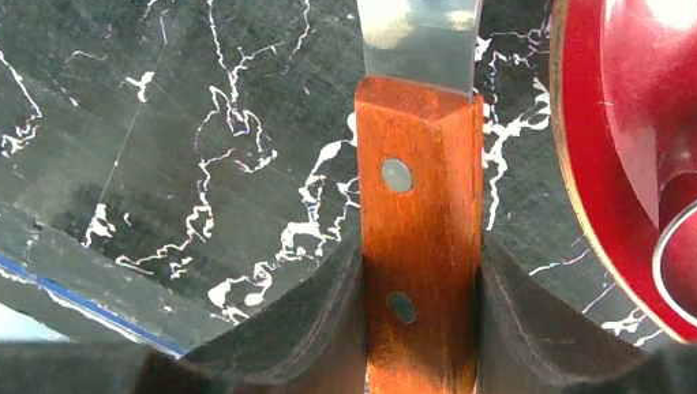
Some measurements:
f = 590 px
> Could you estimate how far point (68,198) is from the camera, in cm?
28.6
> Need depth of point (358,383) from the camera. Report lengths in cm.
11.6
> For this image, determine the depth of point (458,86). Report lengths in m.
0.097
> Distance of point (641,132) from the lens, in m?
0.156
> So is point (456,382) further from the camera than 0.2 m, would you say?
no
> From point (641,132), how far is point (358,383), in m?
0.105
